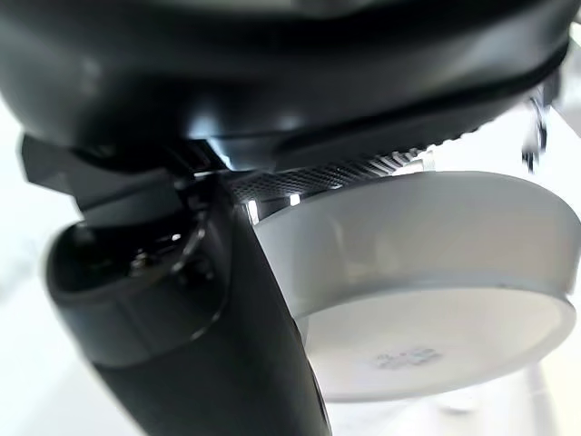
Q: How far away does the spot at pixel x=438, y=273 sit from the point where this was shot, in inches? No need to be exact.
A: The spot at pixel x=438, y=273 sits about 4 inches away.
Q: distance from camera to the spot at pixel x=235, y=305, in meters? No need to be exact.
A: Roughly 0.06 meters.
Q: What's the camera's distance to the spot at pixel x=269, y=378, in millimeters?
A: Roughly 66 millimeters from the viewpoint.
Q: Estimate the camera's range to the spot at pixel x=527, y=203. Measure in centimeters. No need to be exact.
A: Depth: 10 centimeters.
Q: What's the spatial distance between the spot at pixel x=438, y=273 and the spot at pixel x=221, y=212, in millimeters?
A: roughly 77 millimeters
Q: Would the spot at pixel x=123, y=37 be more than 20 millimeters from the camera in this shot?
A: yes
